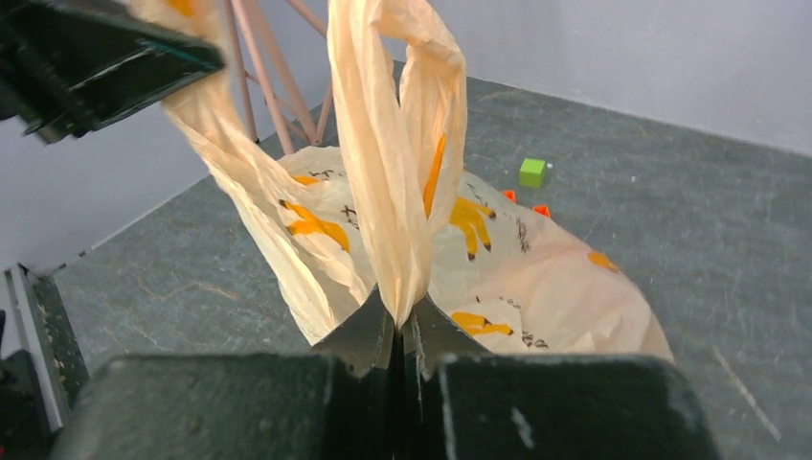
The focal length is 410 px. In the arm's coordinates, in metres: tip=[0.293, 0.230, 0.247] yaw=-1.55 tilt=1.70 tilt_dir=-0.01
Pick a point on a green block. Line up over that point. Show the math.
Green block: at (533, 167)
Spot straight below the gripper: (400, 279)
Gap right in the image ≈ 0.121 m
Gap up in the image ≈ 0.319 m
Image right, in the arm's axes = (cos(yaw), sin(yaw)) = (cos(-1.55), sin(-1.55)) = (0.021, -1.000)
Image up, in the arm's axes = (-sin(yaw), cos(yaw)) = (1.000, 0.021)
Move = gap right * image right + gap up * image up = 0.121 * (0.021, -1.000) + 0.319 * (1.000, 0.021) = (0.322, -0.114) m
Target = tip + move = (0.293, 0.230) + (0.322, -0.114) = (0.615, 0.116) m
Length of the move = sqrt(0.322^2 + (-0.114)^2) = 0.342 m
Lined up before moving (within 0.02 m)? 0.342 >= 0.02, so no
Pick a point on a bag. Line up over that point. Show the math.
Bag: at (368, 213)
Spot straight below the gripper: (400, 279)
Gap right in the image ≈ 0.002 m
Gap up in the image ≈ -0.020 m (as if seen from straight overhead; perspective puts the point's pixel above the landing spot)
Image right, in the arm's axes = (cos(yaw), sin(yaw)) = (cos(-1.55), sin(-1.55)) = (0.021, -1.000)
Image up, in the arm's axes = (-sin(yaw), cos(yaw)) = (1.000, 0.021)
Move = gap right * image right + gap up * image up = 0.002 * (0.021, -1.000) + (-0.020) * (1.000, 0.021) = (-0.020, -0.002) m
Target = tip + move = (0.293, 0.230) + (-0.020, -0.002) = (0.273, 0.228) m
Length of the move = sqrt((-0.020)^2 + (-0.002)^2) = 0.02010 m
Lined up before moving (within 0.02 m)? 0.02010 >= 0.02, so no
